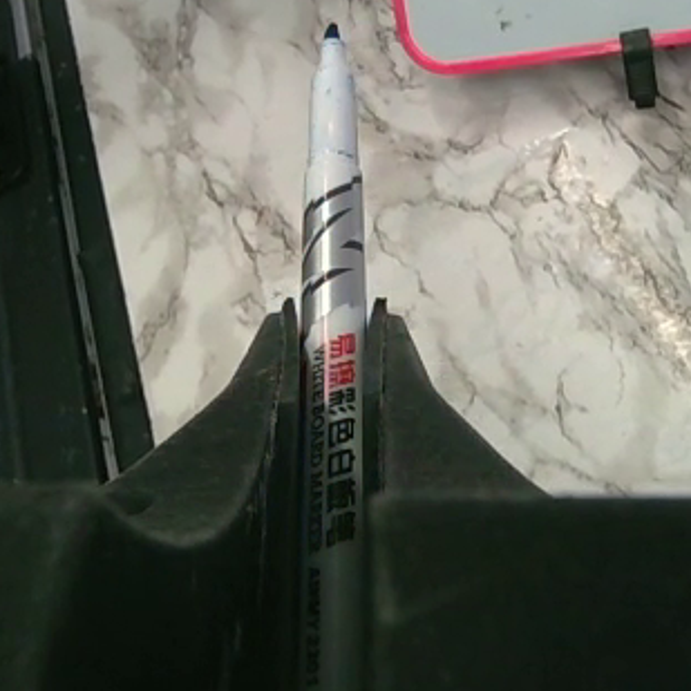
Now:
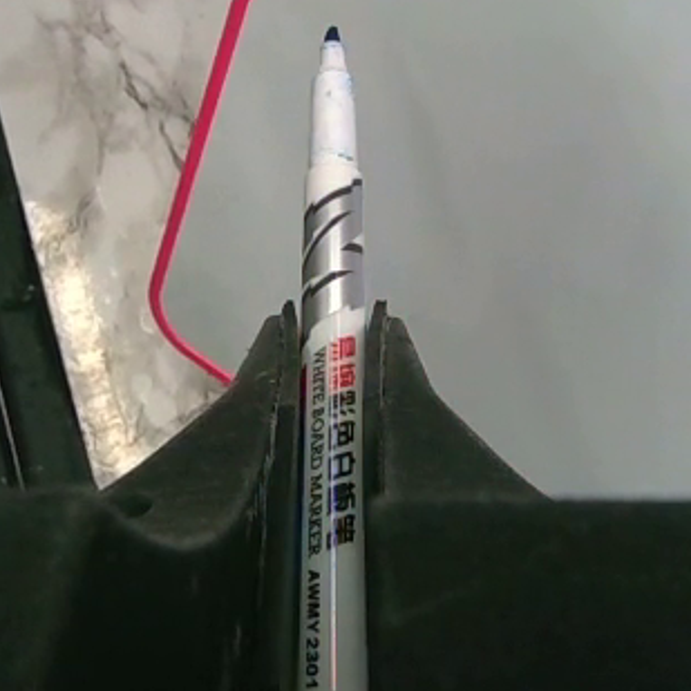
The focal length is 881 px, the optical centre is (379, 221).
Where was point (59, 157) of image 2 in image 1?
[155, 261]
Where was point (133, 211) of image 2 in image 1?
[211, 297]
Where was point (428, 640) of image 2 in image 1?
on the gripper
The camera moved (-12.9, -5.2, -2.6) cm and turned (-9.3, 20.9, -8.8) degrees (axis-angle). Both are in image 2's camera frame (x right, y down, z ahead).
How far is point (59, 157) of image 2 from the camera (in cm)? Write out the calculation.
Match in image 1: (155, 261)
Lens distortion: small
Corrected for the turn = (155, 261) rotated by (9.3, -20.9, 8.8) degrees = (-238, 40)
Disparity in x = -238 − 59 = -297 px
Pixels from centre = -238 − 379 = -617 px
Depth = (focal length × move right − pixels from centre × move ahead) / disparity = (881 × (-12.9) − (-617) × (-2.6)) / (-297) = (-11364.9 − 1604.2) / (-297) = -12969.1 / (-297) = 43.7 cm
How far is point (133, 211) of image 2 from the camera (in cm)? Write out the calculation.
Match in image 1: (211, 297)
Lens distortion: small
Corrected for the turn = (211, 297) rotated by (9.3, -20.9, 8.8) degrees = (-165, 95)
Disparity in x = -165 − 133 = -298 px
Pixels from centre = -165 − 379 = -544 px
Depth = (focal length × move right − pixels from centre × move ahead) / disparity = (881 × (-12.9) − (-544) × (-2.6)) / (-298) = (-11364.9 − 1414.4) / (-298) = -12779.3 / (-298) = 42.9 cm
